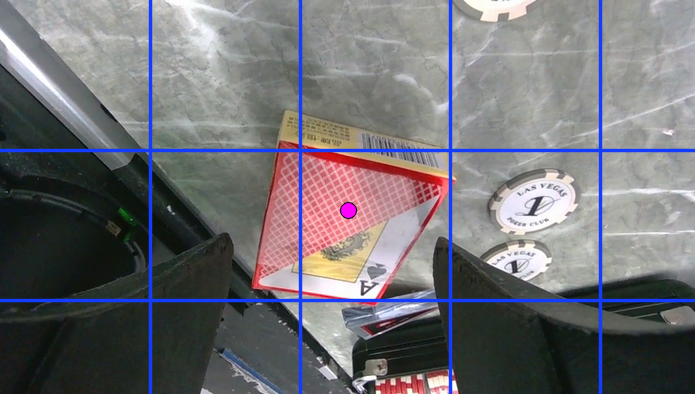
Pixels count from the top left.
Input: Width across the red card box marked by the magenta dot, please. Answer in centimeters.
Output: It measures about 6.5 centimetres.
